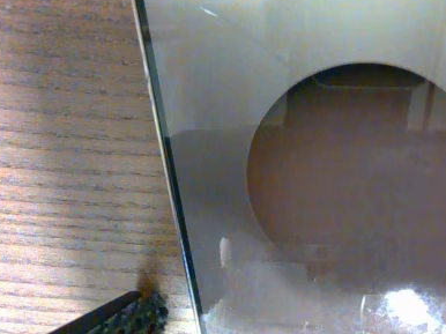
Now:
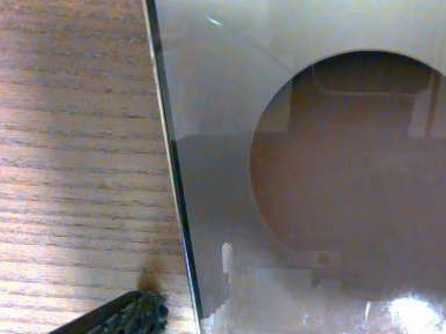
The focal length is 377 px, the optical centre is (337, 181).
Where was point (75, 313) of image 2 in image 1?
[70, 314]
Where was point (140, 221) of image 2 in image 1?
[135, 222]
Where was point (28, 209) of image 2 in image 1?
[21, 210]
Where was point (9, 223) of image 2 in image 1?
[3, 224]
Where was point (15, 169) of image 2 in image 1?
[8, 170]
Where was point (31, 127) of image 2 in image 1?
[24, 128]
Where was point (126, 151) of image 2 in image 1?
[121, 153]
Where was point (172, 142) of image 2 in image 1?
[166, 139]
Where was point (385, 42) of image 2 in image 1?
[381, 47]
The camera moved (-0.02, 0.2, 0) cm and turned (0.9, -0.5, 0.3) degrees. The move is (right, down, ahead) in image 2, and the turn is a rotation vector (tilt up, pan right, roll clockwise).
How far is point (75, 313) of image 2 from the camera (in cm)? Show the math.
Same point in image 1: (70, 314)
Lens distortion: small
With the camera's turn undone = (70, 314) rotated by (-0.9, 0.5, -0.3) degrees = (74, 321)
Parallax in y = 321 - 313 = 8 px, too small to triangulate
Depth ~ 9.7 cm
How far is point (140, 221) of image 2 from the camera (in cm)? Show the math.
Same point in image 1: (135, 222)
Lens distortion: small
With the camera's turn undone = (135, 222) rotated by (-0.9, 0.5, -0.3) degrees = (139, 229)
Parallax in y = 229 - 221 = 8 px, too small to triangulate
Depth ~ 8.8 cm
